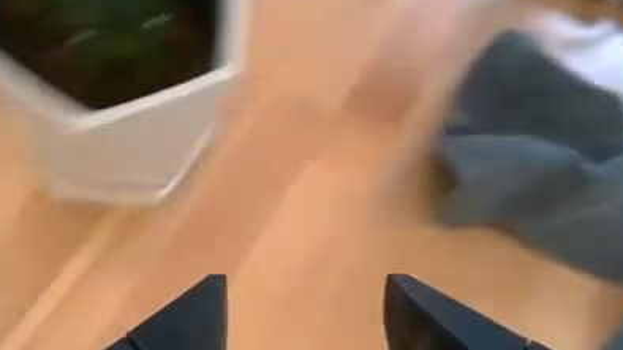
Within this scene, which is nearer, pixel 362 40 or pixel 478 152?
pixel 478 152

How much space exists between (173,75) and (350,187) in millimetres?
178

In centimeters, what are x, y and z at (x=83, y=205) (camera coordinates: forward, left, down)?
(31.4, 14.8, 1.9)

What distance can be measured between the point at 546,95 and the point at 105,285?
14.07 inches

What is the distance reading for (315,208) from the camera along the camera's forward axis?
0.367 m

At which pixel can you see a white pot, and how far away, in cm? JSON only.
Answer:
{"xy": [106, 70], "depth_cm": 22.7}

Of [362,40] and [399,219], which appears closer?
[399,219]

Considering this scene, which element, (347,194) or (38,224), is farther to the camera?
(347,194)

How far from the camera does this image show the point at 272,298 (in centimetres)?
33.2

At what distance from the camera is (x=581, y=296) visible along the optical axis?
410 millimetres

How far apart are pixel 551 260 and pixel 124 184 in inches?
12.73

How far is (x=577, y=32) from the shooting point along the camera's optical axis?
0.530 m

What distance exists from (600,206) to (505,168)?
0.234ft

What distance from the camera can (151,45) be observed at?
235 mm

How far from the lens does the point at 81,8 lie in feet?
0.677

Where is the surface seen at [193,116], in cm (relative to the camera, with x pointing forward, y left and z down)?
(26.0, 6.1, -3.0)

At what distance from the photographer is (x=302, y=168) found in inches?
14.81

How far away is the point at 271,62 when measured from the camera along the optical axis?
40.5cm
